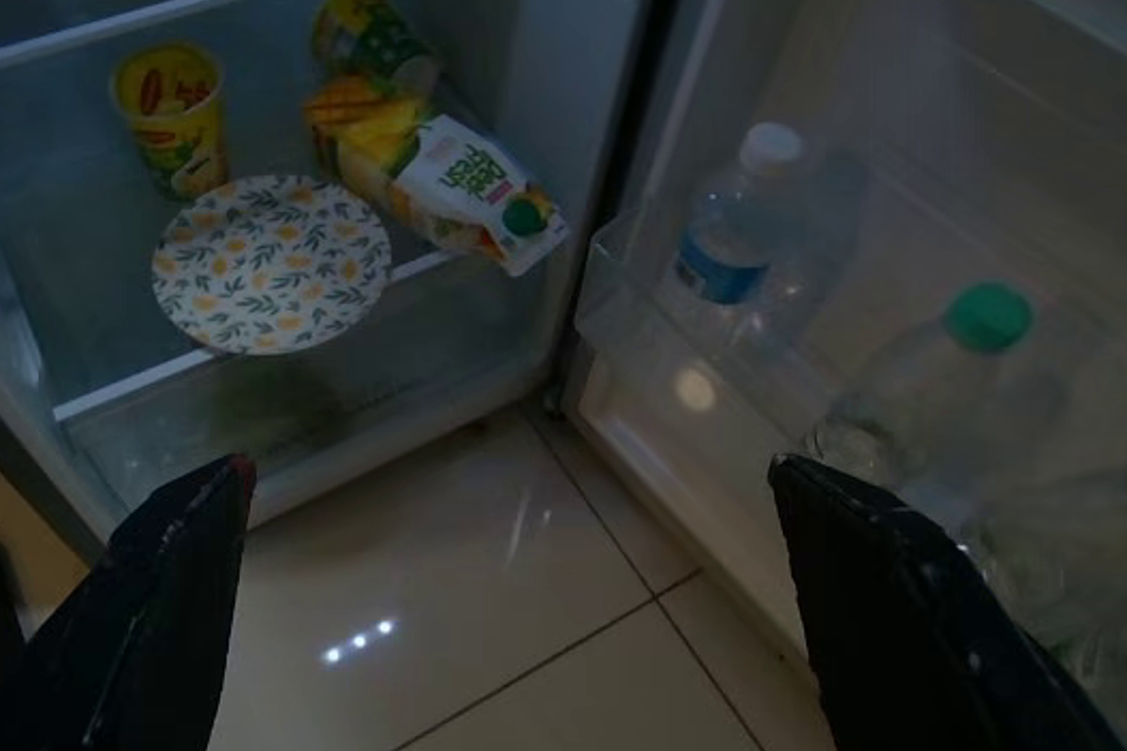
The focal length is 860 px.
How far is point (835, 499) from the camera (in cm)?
9.3
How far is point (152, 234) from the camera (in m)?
0.574
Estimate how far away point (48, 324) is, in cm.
54.0
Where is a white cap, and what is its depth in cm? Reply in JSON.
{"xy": [773, 146], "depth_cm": 41.4}
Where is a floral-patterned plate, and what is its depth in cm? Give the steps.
Position in the image: (272, 264)
Edge pixels: (153, 274), (390, 256)
Size in pixels = sqrt((390 - 153)**2 + (274 - 256)**2) = 238 px
Real size ~ 14.9 cm
Distance from the camera = focal length * real size / size in pixels = 860 * 14.9 / 238 = 53.8 cm
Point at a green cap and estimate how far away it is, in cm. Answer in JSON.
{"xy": [989, 317], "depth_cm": 37.7}
